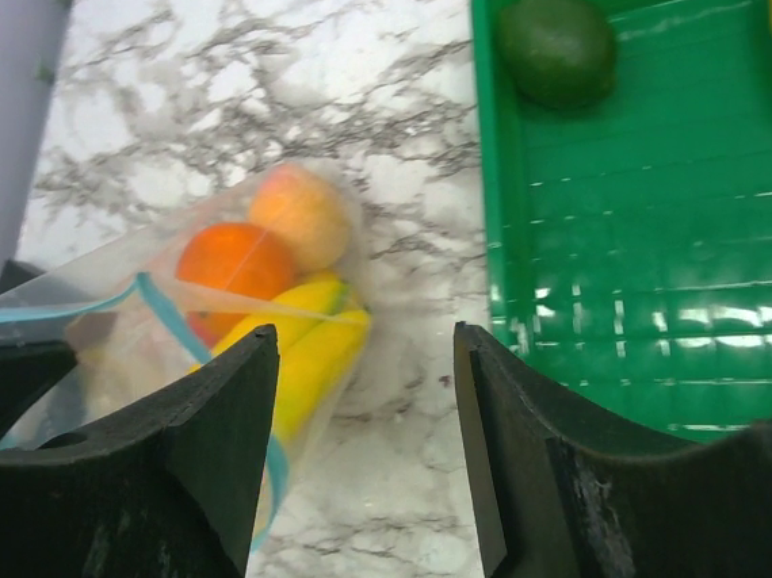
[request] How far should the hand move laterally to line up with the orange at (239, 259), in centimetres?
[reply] Close to 8.3 cm left.
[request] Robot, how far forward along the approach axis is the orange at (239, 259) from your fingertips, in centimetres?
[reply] Around 13.0 cm to go.
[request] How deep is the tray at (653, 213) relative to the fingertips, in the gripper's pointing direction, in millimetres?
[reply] Close to 166 mm.
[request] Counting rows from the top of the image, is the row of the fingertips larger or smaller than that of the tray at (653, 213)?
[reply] The row number is larger for the fingertips.
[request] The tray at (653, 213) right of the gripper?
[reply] yes
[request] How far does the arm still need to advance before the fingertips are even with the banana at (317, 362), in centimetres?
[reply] Roughly 7.2 cm.
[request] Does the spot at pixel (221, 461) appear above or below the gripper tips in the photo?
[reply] The spot at pixel (221, 461) appears below the gripper tips in the photo.
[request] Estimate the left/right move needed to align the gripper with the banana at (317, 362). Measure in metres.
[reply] 0.034 m left to line up with the banana at (317, 362).
